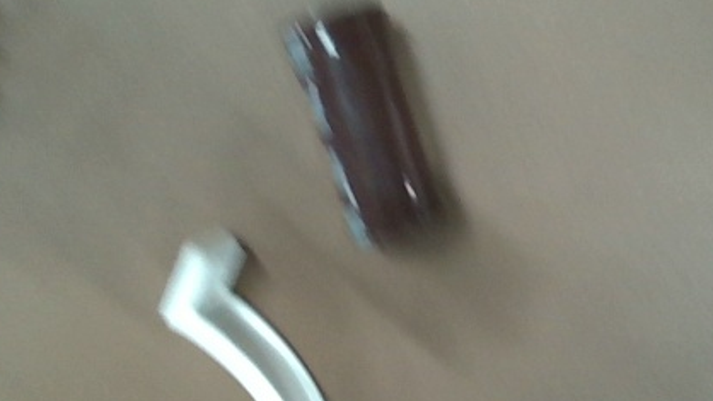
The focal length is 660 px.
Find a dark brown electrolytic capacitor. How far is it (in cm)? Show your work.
Location: (340, 52)
Opposite edges: (332, 13), (397, 238)
Span in pixels = sqrt((397 - 332)^2 + (238 - 13)^2) = 234 px
Physical span ≈ 6.1 cm
Depth = focal length * physical span / span in pixels = 660 * 6.1 / 234 = 17.2 cm
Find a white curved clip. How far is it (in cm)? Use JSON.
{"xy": [203, 311], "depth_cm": 20.3}
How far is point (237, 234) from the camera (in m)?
0.22
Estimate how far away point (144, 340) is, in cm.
23.4
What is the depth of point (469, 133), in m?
0.20
